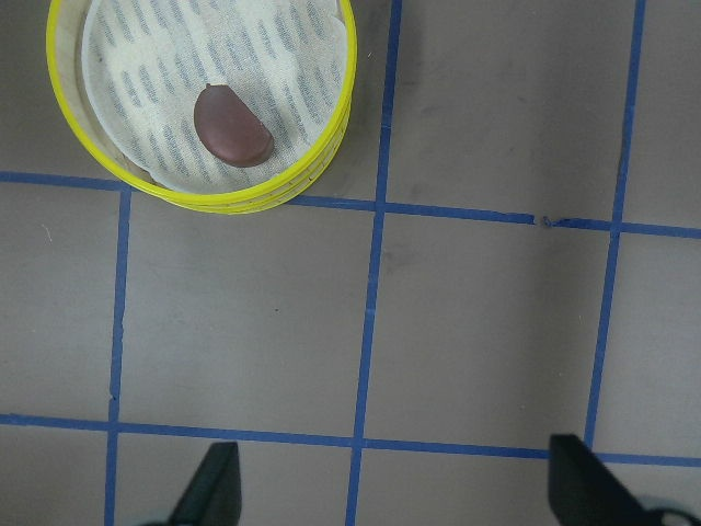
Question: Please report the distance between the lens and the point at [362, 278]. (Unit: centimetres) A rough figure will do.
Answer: ~50 cm

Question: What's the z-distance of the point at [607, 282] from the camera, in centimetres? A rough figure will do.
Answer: ~51 cm

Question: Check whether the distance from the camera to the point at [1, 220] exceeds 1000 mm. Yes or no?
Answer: no

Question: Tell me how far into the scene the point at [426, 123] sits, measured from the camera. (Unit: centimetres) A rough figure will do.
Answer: ~49 cm

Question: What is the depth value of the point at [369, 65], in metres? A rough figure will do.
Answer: ~0.48 m

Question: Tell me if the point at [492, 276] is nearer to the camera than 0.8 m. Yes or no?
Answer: yes

